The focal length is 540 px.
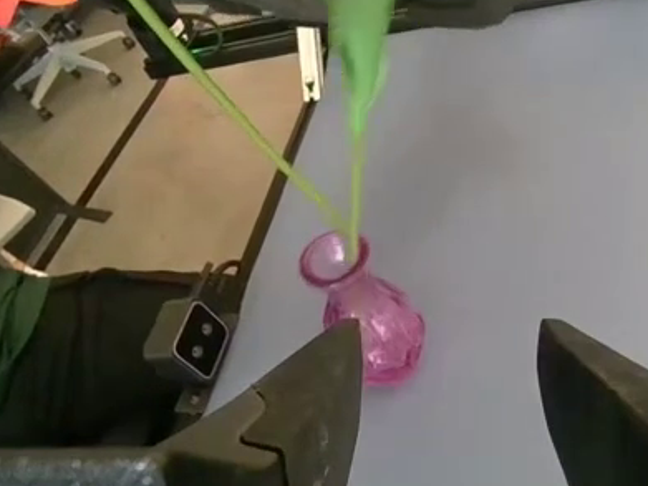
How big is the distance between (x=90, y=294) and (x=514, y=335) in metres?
0.663

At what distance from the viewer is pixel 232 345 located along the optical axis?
1.377 ft

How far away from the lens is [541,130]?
1.463 feet

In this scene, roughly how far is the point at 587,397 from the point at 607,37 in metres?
0.535

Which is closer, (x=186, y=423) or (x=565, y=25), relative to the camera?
(x=186, y=423)

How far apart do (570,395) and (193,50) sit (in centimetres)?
76.9

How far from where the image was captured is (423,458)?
307mm

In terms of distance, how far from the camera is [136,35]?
29.12 inches

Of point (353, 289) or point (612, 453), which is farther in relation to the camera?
point (353, 289)

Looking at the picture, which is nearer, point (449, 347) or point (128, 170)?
point (449, 347)

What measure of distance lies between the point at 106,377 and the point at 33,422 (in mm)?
95

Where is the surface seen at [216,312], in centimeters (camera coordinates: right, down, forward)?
(-7.9, 5.2, 41.6)

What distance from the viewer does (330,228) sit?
46.2 centimetres

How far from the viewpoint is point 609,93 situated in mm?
445

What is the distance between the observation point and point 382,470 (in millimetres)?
312

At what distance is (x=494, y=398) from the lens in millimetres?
313

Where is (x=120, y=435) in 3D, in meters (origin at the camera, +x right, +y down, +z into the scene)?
(-0.290, 0.278, 0.812)

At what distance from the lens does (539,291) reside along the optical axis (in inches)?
13.66

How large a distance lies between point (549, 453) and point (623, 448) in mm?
248

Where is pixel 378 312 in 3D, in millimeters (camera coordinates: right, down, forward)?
(31, 39, 299)

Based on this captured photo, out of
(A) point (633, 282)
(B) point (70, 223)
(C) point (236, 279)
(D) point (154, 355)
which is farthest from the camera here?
(B) point (70, 223)

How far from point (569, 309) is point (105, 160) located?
2.496 metres

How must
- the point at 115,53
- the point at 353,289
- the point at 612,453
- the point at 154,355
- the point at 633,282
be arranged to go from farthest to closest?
the point at 115,53 → the point at 154,355 → the point at 633,282 → the point at 353,289 → the point at 612,453
